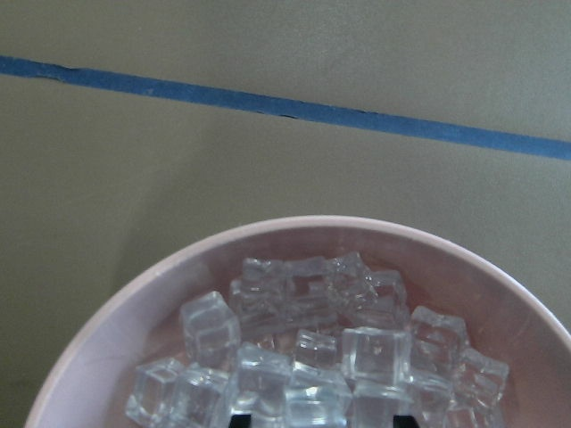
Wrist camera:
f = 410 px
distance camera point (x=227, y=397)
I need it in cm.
That's 16.9 cm.
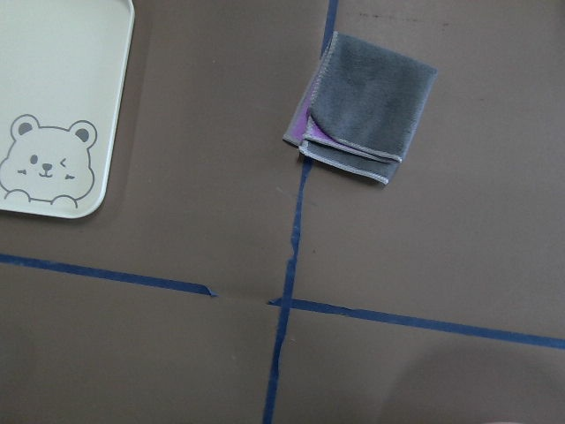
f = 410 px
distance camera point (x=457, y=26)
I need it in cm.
That's 44.7 cm.
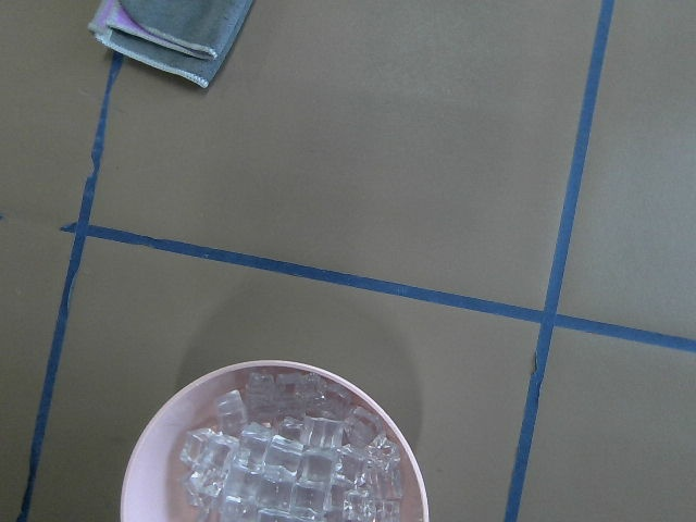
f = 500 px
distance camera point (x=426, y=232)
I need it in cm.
That's 42.0 cm.
